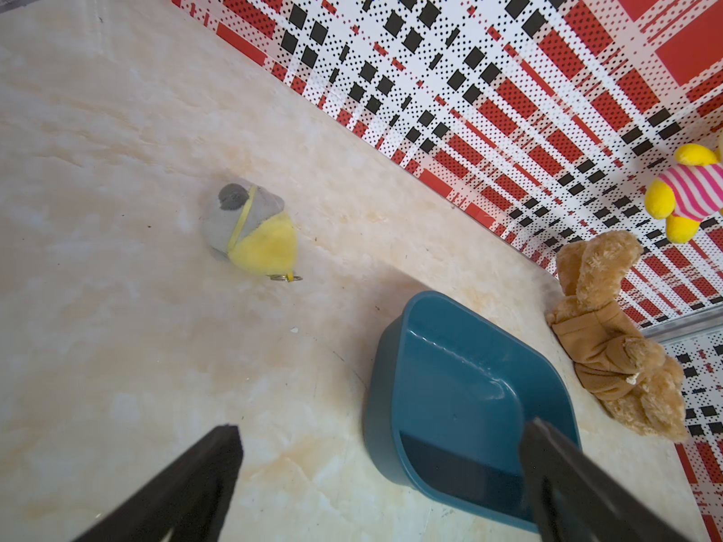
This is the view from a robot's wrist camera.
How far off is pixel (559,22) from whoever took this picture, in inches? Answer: I'd estimate 14.0 inches.
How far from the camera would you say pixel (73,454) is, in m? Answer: Its depth is about 0.184 metres.
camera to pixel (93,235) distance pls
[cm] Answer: About 23.7 centimetres.
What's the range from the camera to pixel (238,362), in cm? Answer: Roughly 24.8 centimetres.
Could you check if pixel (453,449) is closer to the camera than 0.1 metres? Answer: no
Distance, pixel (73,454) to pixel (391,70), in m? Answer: Estimated: 0.493 metres.
